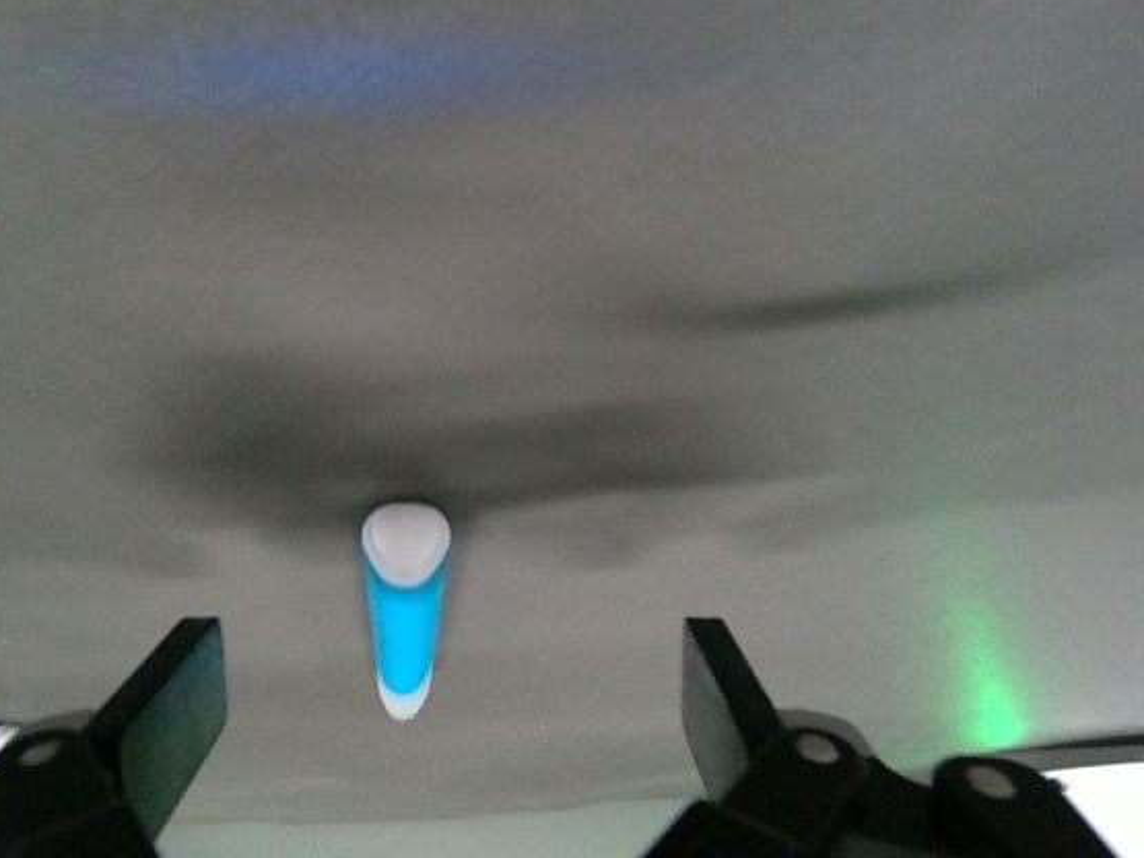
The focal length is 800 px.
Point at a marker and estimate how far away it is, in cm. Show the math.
Pixel: (405, 603)
Opposite edges: (369, 611), (442, 611)
Span in the image = 442 − 369 = 73 px
Real span ≈ 1.4 cm
Depth = focal length × real span / span in the image = 800 × 1.4 / 73 = 15.3 cm
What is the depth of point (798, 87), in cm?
6.9
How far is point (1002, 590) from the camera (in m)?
0.196
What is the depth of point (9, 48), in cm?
6.4
